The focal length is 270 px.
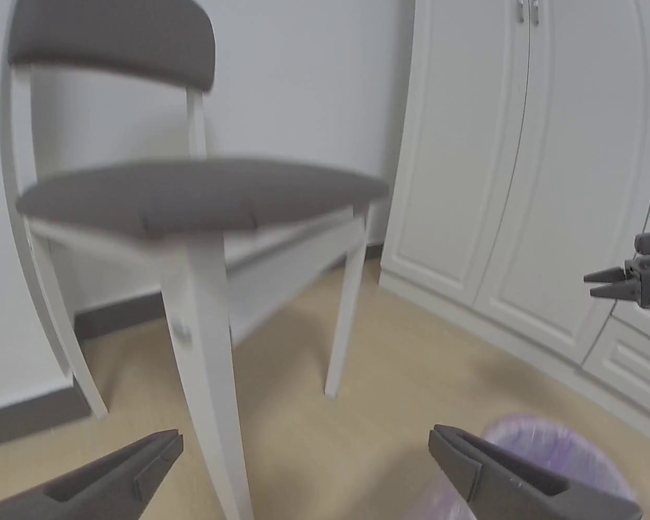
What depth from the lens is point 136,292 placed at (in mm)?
636

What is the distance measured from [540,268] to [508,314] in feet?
0.574

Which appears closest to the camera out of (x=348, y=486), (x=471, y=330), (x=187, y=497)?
(x=187, y=497)

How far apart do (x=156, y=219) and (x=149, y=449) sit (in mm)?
81

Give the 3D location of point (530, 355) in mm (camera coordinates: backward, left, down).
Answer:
(-719, -666, 279)

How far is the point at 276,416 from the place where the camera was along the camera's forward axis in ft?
1.539

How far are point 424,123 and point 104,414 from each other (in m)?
1.196

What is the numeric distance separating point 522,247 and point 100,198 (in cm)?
92.4

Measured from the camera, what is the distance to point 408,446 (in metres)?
0.438

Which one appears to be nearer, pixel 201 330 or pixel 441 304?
pixel 201 330

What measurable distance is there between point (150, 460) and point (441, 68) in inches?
43.36

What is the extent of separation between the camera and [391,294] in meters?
1.072

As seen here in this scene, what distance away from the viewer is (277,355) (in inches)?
25.32

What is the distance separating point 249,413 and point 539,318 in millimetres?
846

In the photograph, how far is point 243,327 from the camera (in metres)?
0.159

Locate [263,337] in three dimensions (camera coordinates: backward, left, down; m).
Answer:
(-0.709, 0.170, 0.210)

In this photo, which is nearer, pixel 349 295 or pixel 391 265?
pixel 349 295

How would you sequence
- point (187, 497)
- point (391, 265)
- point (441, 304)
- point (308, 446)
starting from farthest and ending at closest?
point (391, 265), point (441, 304), point (308, 446), point (187, 497)

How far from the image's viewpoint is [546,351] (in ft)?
2.231

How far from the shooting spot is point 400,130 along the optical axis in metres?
1.258

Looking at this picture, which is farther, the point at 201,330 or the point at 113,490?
the point at 201,330

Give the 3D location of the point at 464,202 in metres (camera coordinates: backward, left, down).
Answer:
(-0.827, -0.447, -0.192)

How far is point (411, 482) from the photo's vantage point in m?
0.365
